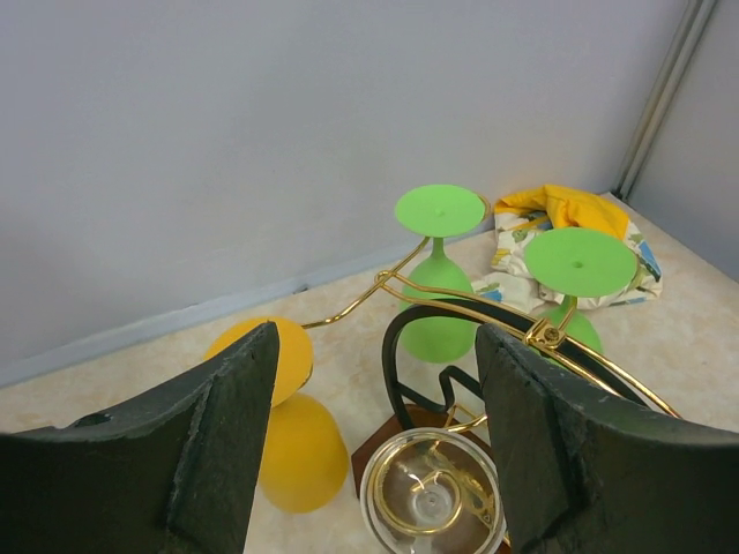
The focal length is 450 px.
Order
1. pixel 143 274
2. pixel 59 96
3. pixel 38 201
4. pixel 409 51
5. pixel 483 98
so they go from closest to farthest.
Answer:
pixel 59 96 → pixel 38 201 → pixel 409 51 → pixel 143 274 → pixel 483 98

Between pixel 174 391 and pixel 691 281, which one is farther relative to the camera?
pixel 691 281

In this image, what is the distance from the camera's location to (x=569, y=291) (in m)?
0.303

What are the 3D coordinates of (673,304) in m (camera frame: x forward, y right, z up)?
(0.647, 0.432, -0.038)

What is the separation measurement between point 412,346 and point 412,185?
10.99 inches

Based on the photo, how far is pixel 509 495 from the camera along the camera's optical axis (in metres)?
0.113

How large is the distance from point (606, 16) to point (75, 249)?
76.0 cm

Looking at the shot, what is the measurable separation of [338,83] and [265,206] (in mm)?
182

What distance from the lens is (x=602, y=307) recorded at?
64.5cm

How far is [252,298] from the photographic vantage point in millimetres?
671

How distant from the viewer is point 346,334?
621 mm

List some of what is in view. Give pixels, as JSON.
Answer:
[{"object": "clear glass", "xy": [430, 499]}]

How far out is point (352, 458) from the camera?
0.491 meters

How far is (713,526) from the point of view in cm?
4.9

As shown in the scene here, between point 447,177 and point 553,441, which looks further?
point 447,177

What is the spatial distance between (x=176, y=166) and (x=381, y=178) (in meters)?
0.271

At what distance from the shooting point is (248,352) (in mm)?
118

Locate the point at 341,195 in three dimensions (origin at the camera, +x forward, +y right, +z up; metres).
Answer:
(0.636, -0.048, 0.116)
